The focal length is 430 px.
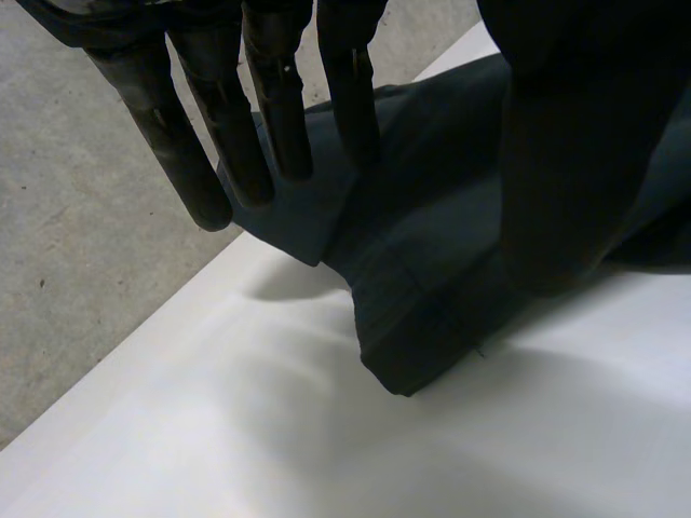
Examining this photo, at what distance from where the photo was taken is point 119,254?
18.65 inches

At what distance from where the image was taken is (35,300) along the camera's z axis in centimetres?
42.7

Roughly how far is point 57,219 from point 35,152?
0.229 ft

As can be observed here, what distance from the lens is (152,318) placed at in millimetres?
472

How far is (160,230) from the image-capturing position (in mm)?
500

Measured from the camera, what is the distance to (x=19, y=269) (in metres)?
0.42

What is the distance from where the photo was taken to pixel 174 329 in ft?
1.29

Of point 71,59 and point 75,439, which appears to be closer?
point 75,439

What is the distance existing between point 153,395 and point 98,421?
0.06 m

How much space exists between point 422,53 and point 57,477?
0.77 metres

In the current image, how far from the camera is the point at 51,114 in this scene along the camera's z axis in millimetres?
436

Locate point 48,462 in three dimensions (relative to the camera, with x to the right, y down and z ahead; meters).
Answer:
(-0.222, 0.149, 0.312)

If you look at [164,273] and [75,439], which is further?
[164,273]

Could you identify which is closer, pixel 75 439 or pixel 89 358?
pixel 75 439

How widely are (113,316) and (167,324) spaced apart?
0.309 ft

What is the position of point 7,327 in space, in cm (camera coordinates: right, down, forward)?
(-33.5, 6.4, 41.4)

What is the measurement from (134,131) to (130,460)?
0.38 m

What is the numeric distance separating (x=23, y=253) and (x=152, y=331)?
0.492ft

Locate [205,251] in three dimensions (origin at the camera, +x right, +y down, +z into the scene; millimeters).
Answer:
(-177, -13, 531)

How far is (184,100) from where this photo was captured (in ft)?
1.69

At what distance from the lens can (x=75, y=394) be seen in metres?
0.42
